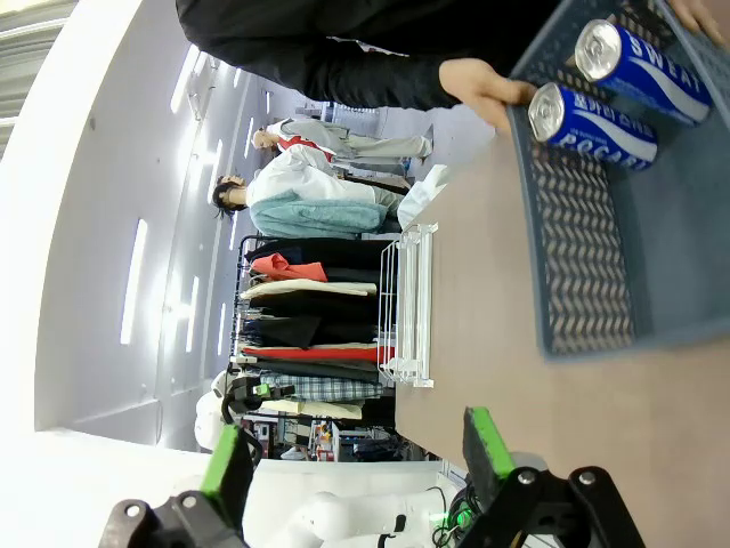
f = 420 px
Q1. Depth reading at point x=514, y=518 (millimeters)?
A1. About 79 millimeters

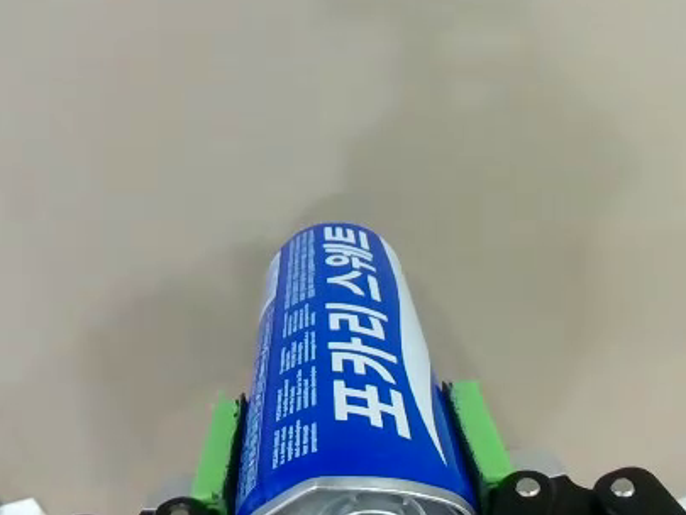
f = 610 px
Q2. Depth reading at point x=573, y=146 (millimeters)?
A2. About 247 millimeters

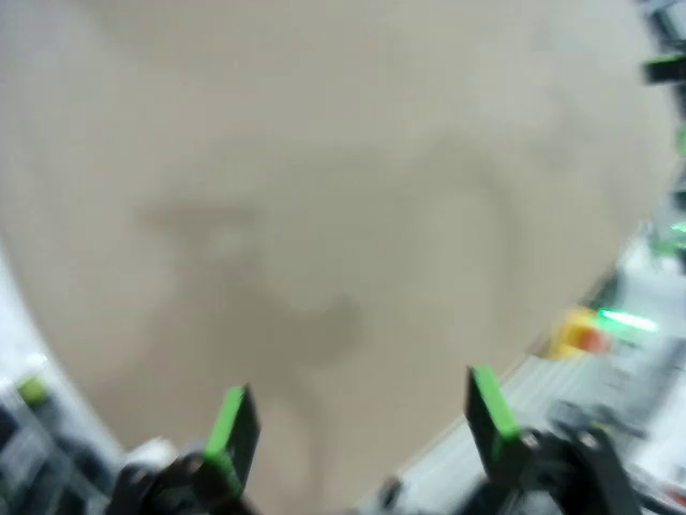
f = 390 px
Q3. Depth reading at point x=302, y=472 (millimeters)?
A3. About 285 millimeters

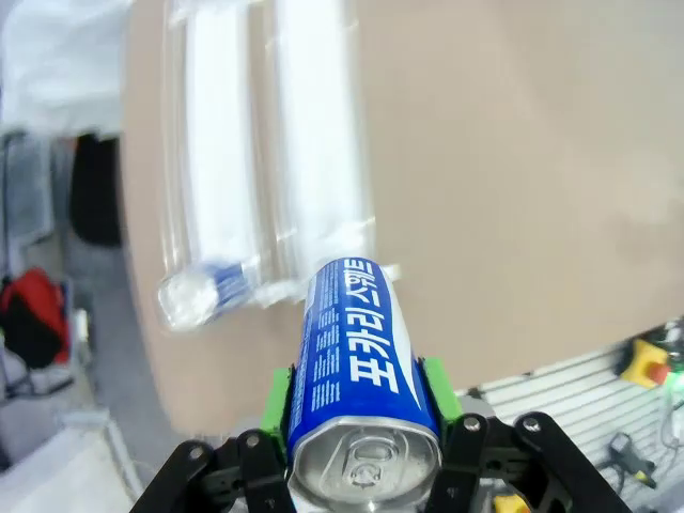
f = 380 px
Q4. Depth reading at point x=127, y=402 (millimeters)?
A4. About 1355 millimeters

